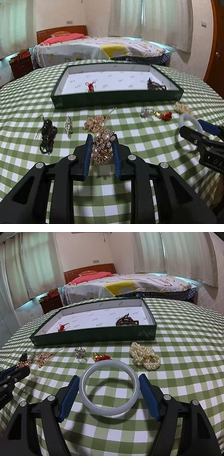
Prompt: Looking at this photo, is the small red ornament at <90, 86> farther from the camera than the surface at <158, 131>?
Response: Yes

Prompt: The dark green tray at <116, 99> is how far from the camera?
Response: About 22.1 cm

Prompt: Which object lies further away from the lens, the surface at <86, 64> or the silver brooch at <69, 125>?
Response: The surface at <86, 64>

